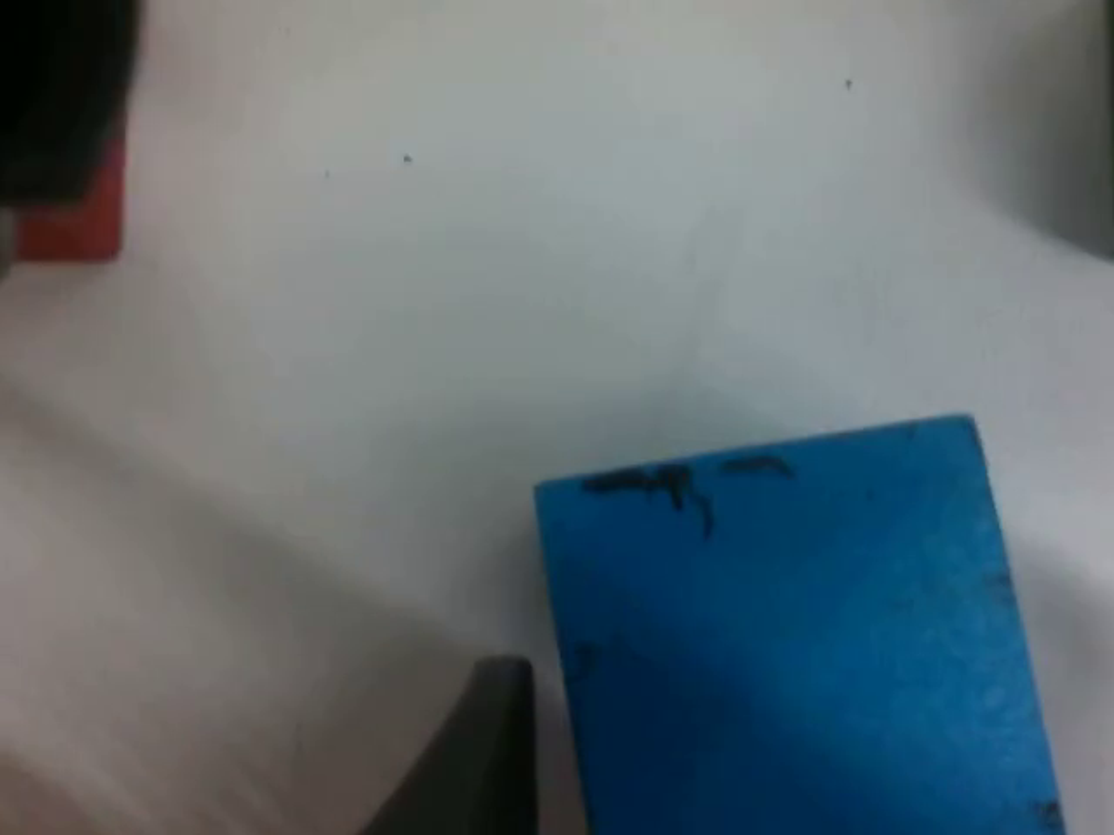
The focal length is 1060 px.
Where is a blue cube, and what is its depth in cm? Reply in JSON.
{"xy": [794, 625], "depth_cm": 11.2}
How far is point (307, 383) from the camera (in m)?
0.168
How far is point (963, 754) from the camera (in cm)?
11.0
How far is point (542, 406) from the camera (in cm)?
16.6
